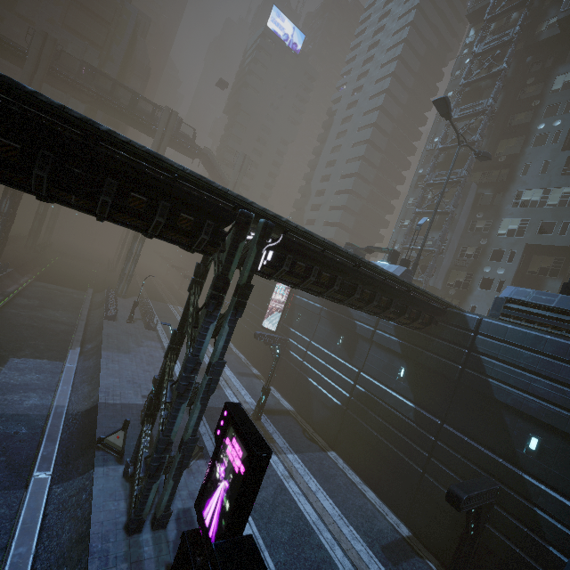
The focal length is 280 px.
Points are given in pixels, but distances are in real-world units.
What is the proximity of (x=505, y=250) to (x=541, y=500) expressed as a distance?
2308 centimetres

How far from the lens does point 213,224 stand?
8766 mm

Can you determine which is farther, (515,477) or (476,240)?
(476,240)

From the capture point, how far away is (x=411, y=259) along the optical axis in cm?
3266

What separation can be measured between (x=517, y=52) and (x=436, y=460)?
4137 centimetres

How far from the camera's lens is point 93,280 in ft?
151

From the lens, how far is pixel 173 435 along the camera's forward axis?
10.0 metres

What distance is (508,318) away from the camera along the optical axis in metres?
14.6

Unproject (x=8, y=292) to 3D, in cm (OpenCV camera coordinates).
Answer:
(-2756, 75, 2841)

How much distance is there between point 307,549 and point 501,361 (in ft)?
40.6

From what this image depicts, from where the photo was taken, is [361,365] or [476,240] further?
[476,240]

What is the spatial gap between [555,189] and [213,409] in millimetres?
34977

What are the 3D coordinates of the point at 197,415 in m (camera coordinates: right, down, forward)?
(-3.19, 4.74, 10.35)

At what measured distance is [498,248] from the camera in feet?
92.8

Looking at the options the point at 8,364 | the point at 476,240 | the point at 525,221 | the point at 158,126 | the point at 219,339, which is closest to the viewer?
the point at 219,339

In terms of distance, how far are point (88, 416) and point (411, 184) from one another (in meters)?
42.0

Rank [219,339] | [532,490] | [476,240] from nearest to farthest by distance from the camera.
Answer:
[219,339] < [532,490] < [476,240]

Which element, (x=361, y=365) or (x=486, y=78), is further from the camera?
(x=486, y=78)

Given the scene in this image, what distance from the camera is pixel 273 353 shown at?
2725 cm

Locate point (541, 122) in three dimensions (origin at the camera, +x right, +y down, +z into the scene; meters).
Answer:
(25.47, -16.16, 28.34)

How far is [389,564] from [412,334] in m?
11.2

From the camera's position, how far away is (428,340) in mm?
16953

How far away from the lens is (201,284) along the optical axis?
39.7 feet
